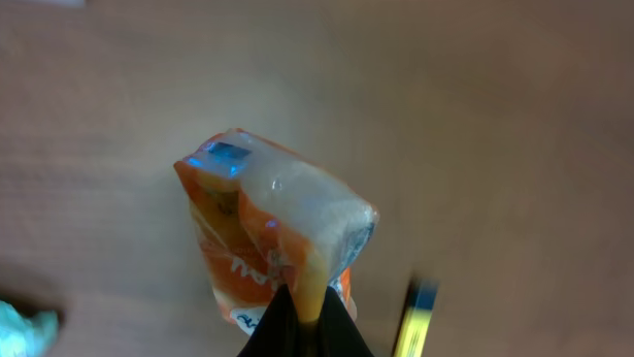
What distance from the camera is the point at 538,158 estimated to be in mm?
398

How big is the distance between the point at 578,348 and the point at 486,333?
0.14 meters

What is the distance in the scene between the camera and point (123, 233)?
269 mm

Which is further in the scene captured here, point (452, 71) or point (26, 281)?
point (452, 71)

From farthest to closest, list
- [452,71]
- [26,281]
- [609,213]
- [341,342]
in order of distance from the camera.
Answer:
1. [609,213]
2. [452,71]
3. [26,281]
4. [341,342]

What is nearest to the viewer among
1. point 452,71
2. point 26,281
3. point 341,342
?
point 341,342

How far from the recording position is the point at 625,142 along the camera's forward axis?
0.44 meters

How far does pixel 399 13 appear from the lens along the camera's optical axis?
347mm

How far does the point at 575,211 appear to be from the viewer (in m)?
0.41

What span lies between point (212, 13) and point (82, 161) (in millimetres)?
166

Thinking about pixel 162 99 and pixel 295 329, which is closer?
pixel 295 329

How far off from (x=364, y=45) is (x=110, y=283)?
313 mm

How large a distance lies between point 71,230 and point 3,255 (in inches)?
1.85

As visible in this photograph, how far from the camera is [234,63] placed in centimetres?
29.8

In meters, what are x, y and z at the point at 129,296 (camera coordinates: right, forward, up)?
(-0.154, 0.269, -0.097)

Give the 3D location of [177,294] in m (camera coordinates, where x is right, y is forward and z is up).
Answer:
(-0.118, 0.279, -0.098)

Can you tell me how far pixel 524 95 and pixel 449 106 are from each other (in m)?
0.11

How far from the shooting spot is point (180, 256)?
28.1 cm

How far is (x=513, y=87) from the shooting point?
389mm

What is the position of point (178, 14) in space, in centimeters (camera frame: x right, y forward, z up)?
(-12.0, 28.5, 14.1)

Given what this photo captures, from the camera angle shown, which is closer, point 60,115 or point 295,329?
point 295,329

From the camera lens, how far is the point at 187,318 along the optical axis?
0.28m

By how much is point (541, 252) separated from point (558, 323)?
0.293ft
